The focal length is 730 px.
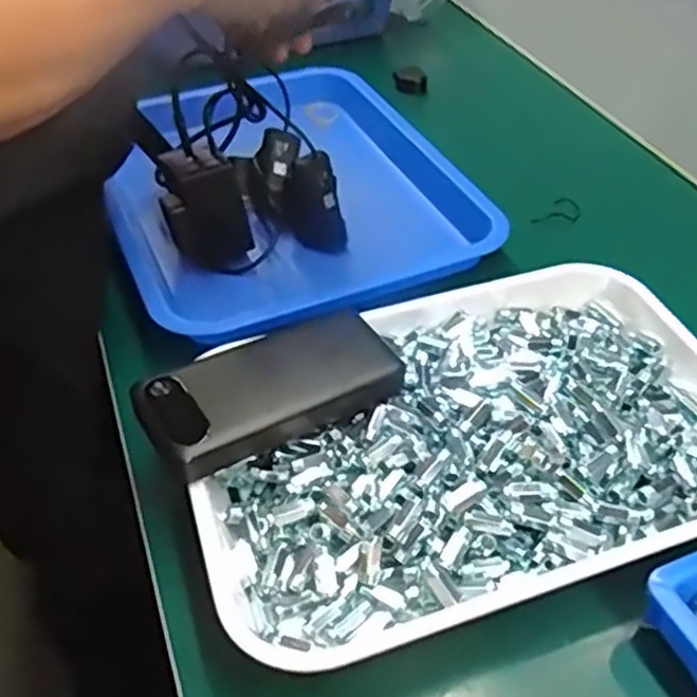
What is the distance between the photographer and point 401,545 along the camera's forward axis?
402mm

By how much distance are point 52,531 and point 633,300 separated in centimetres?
67.0

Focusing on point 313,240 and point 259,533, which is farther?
point 313,240

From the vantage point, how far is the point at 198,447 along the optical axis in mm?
406

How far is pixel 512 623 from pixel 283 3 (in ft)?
1.380

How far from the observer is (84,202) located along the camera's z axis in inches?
26.14

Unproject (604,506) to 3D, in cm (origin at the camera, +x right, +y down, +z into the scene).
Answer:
(14.8, 9.1, 40.9)

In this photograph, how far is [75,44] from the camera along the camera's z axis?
1.162 ft

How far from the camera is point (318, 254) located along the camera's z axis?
0.649 meters

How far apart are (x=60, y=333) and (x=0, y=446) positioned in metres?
0.142

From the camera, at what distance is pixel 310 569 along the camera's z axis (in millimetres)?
399

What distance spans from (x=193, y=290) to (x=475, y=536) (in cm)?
33.6

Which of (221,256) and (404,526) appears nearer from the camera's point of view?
(404,526)

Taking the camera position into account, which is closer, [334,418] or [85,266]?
[334,418]

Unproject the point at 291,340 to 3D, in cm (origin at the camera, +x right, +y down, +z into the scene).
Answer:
(-3.7, -0.5, 48.3)

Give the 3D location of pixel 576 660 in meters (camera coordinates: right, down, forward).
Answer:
(0.124, 0.170, 0.382)

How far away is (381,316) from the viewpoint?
519 mm

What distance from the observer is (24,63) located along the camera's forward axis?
33.4 centimetres

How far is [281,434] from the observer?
43.7cm

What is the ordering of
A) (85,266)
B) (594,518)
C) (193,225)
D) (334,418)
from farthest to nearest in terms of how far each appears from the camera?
(85,266) → (193,225) → (334,418) → (594,518)

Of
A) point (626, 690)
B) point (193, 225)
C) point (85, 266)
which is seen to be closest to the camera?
point (626, 690)

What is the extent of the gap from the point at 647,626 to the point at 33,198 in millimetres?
559

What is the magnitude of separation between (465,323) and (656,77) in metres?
0.395
